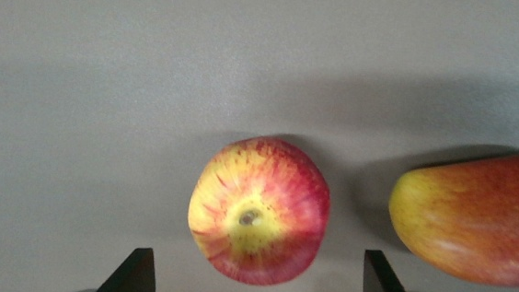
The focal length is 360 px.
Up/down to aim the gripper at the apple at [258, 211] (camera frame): up
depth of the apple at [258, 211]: 16.6 cm
